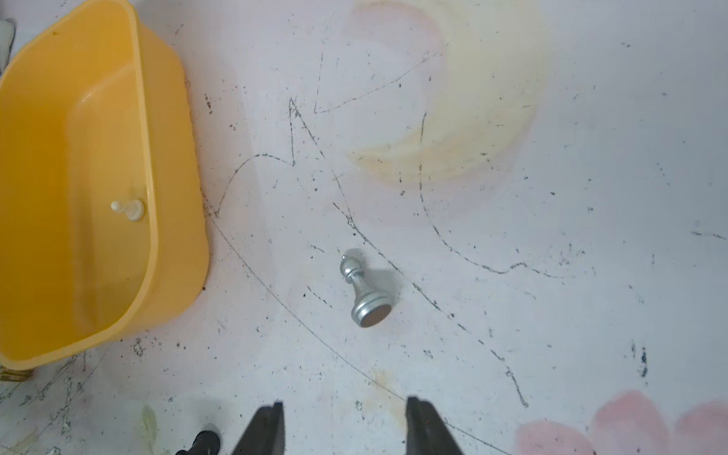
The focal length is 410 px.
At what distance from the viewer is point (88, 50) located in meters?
0.326

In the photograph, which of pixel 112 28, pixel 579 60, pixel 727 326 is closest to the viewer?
pixel 727 326

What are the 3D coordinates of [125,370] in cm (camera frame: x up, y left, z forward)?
(-10.2, 18.4, 31.0)

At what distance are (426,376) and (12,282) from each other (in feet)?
1.004

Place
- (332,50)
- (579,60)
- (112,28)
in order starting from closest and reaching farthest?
(579,60), (332,50), (112,28)

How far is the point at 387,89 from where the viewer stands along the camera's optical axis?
0.273 meters

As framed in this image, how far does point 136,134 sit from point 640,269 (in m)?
0.371

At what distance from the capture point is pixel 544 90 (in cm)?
24.2

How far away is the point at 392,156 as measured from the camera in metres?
0.265

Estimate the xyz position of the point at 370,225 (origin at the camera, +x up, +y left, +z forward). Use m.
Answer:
(0.002, -0.003, 0.264)

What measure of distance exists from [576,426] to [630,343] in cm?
4.6

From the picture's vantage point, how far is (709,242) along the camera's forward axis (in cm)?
20.8

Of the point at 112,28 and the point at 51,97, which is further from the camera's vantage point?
the point at 51,97

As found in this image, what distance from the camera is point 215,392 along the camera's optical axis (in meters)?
0.282

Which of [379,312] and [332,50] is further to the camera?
[332,50]

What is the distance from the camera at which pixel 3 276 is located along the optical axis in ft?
0.946

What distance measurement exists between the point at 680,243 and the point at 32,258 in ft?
1.415

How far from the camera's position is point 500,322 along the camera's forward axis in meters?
0.233

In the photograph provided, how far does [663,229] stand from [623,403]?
0.268ft

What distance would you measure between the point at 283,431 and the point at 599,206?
19.8 centimetres

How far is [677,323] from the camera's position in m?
0.208

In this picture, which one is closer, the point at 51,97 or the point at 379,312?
the point at 379,312

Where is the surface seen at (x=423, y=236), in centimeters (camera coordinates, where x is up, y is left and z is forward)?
(-0.4, -3.5, 25.2)
